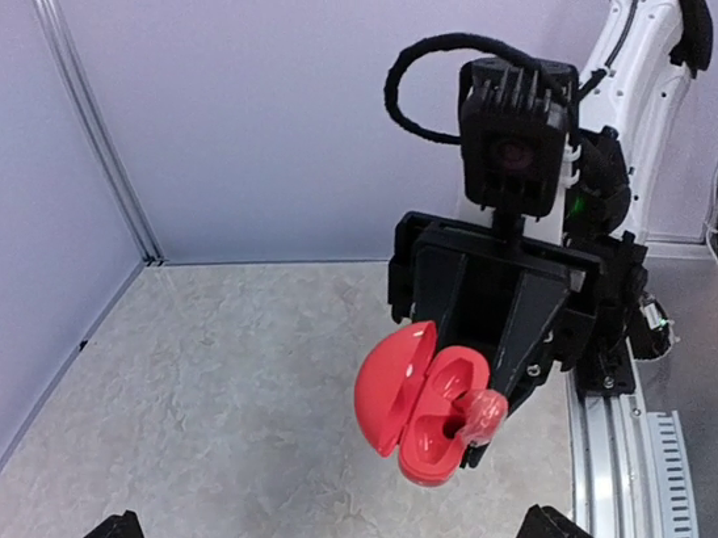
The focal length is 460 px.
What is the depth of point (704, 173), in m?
0.504
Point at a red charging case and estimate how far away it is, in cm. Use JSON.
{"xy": [418, 404], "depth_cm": 14.7}
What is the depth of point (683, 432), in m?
0.372
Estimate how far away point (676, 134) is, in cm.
48.7
